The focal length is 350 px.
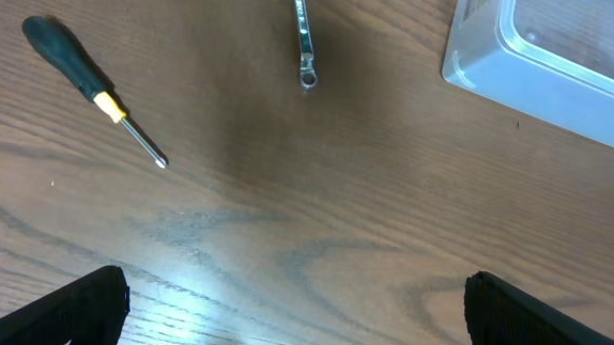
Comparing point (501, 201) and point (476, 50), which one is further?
point (501, 201)

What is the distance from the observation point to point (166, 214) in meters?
0.272

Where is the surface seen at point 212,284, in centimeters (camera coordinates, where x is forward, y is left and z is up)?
(27.5, 7.5, -8.9)

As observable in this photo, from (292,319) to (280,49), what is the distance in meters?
0.229

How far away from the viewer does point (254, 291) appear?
28.1 cm

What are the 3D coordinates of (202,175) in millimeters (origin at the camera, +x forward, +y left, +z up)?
(280, 85, -2)

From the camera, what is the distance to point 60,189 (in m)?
0.259

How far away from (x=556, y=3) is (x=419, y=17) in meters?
0.153

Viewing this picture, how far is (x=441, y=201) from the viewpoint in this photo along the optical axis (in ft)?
1.046

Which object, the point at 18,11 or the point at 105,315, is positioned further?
the point at 18,11

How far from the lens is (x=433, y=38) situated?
1.089ft

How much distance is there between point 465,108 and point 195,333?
1.013 feet

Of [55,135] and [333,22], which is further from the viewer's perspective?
[333,22]

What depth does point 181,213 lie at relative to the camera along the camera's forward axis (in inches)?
10.81

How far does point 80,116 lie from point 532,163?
0.405 m

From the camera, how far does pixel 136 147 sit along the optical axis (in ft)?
0.891

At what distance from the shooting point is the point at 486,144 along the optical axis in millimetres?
332

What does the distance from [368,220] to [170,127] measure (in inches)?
7.22

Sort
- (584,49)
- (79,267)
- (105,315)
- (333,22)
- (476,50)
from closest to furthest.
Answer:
(105,315), (79,267), (476,50), (333,22), (584,49)

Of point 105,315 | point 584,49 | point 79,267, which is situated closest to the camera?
point 105,315

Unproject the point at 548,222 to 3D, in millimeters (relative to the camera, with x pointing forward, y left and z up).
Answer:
(338, -231, -48)

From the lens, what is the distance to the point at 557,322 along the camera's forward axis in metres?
0.068

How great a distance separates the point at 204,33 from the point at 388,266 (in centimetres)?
25.5
